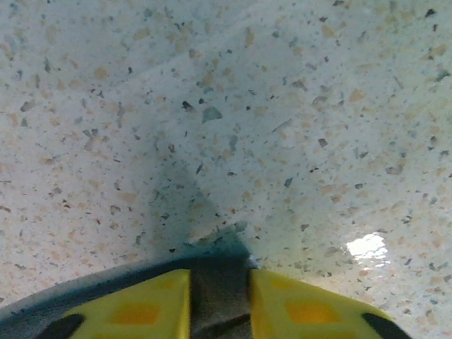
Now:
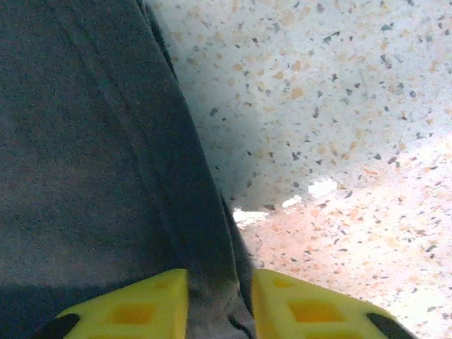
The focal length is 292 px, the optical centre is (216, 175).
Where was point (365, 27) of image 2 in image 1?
out of view
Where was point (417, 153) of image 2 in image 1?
out of view
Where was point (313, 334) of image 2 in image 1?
on the gripper
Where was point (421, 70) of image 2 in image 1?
out of view
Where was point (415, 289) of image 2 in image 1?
out of view
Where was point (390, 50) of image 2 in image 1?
out of view
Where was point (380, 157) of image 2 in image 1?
out of view
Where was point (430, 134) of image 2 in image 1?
out of view
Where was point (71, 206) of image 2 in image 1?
out of view
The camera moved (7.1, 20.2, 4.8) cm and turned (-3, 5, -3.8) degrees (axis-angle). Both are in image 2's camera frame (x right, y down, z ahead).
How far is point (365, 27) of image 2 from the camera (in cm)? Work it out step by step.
Match in image 1: out of view, so can't triangulate
Estimated depth ≈ 9.3 cm
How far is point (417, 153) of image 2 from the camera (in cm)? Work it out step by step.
Match in image 1: out of view, so can't triangulate
Estimated depth ≈ 10.7 cm
